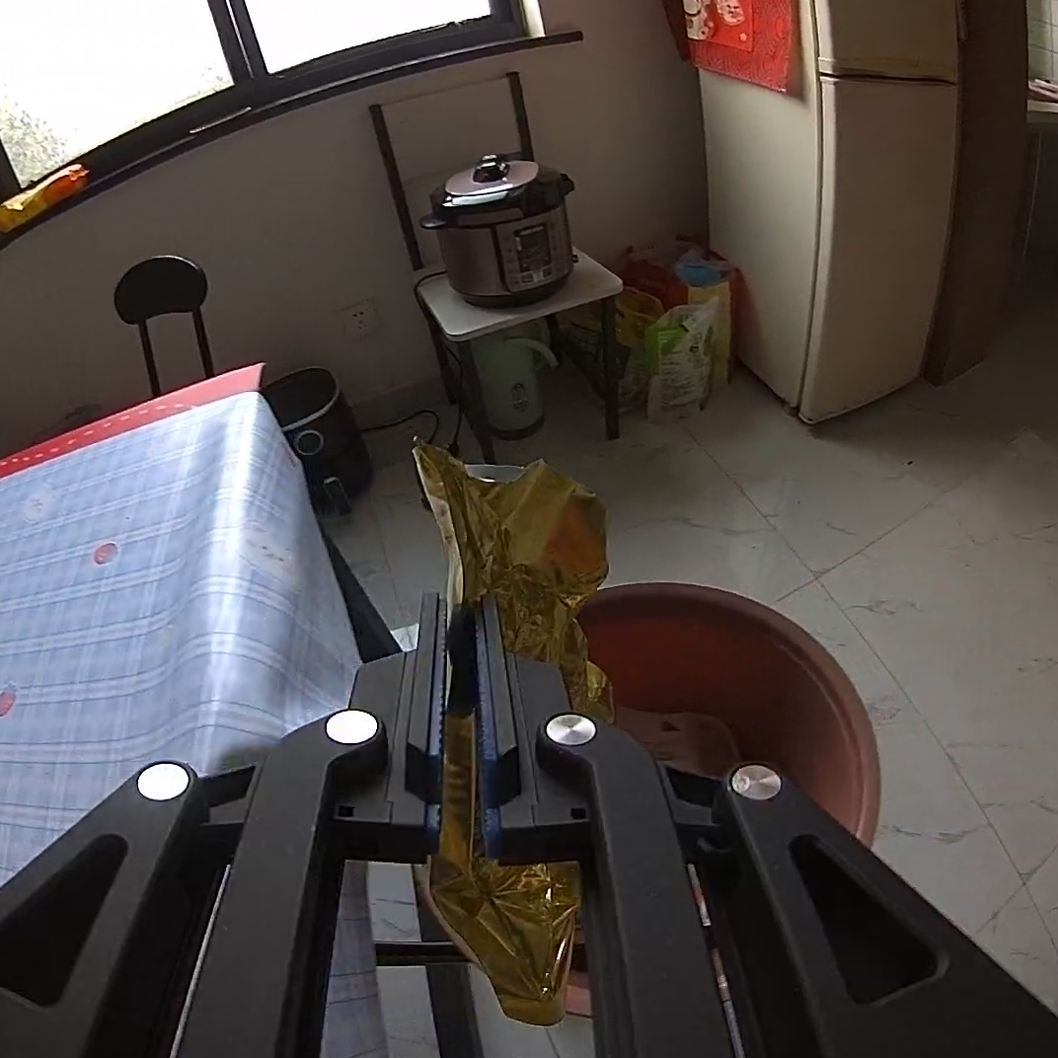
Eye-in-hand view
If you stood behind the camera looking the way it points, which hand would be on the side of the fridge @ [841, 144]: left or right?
Right
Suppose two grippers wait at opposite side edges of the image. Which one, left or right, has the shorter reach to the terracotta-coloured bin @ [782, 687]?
Right
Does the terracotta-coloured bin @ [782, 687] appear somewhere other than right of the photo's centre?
No
